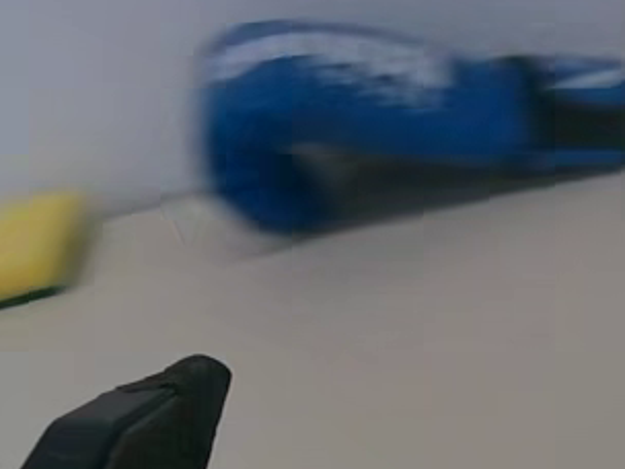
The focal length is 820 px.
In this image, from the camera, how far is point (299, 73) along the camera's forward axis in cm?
42.0

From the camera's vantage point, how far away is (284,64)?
42.4 cm

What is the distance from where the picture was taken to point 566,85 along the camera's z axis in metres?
0.446

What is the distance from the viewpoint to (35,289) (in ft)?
1.648

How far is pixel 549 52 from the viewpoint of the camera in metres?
0.535

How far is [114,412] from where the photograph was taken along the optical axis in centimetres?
7.9

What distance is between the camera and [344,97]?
416mm

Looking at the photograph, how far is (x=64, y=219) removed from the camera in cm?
54.7

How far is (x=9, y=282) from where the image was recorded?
497 mm
